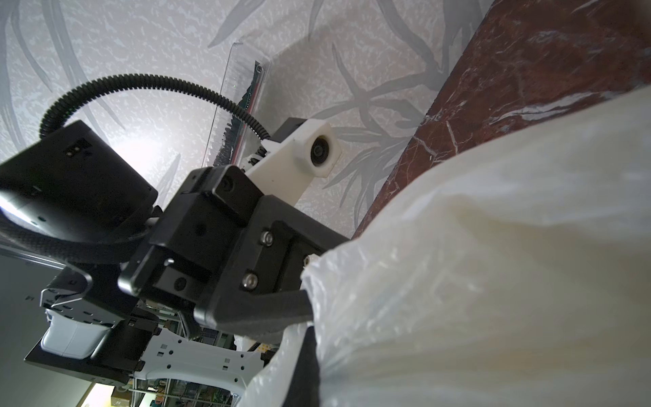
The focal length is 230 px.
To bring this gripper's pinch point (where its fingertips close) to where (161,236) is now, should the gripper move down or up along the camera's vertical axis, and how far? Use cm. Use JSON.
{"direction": "up", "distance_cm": 3.8}

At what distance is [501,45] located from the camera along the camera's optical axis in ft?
1.106

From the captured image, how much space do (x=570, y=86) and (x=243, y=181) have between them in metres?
0.334

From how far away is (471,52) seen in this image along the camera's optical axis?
39.8 cm

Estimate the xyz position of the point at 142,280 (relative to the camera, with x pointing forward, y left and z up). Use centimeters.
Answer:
(9.4, 7.2, -2.9)

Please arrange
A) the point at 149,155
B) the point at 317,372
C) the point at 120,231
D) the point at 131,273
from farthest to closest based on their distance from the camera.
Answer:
the point at 149,155 > the point at 120,231 > the point at 131,273 > the point at 317,372

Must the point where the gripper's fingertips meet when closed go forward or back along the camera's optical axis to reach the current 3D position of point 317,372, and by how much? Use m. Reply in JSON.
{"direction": "back", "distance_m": 0.025}

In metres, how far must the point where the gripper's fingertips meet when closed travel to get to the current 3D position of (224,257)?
0.059

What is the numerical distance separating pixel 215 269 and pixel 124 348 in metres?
0.385

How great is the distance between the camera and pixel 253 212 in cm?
12.5

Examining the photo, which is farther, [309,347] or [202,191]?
[202,191]

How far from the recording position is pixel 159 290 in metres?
0.101

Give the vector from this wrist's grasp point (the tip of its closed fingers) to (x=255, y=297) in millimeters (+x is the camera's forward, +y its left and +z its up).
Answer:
(4, 28, 13)

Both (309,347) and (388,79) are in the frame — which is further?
(388,79)

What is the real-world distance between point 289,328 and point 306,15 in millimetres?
517

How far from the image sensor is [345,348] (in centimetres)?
7.3

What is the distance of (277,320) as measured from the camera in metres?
0.094

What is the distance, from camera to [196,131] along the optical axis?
53.5 centimetres

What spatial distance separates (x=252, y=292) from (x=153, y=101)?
573 millimetres

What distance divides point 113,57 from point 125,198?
0.514 metres

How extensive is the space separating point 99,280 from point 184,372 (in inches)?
11.50

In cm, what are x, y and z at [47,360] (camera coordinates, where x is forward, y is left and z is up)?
(28.3, 33.6, -18.0)

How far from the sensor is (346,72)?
48.6 centimetres

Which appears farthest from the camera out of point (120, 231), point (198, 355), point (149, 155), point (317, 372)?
point (149, 155)

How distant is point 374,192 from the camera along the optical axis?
62.1 cm

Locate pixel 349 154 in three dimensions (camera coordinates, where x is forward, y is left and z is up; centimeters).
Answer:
(57.2, -7.8, 11.7)

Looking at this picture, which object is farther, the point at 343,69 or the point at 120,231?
the point at 343,69
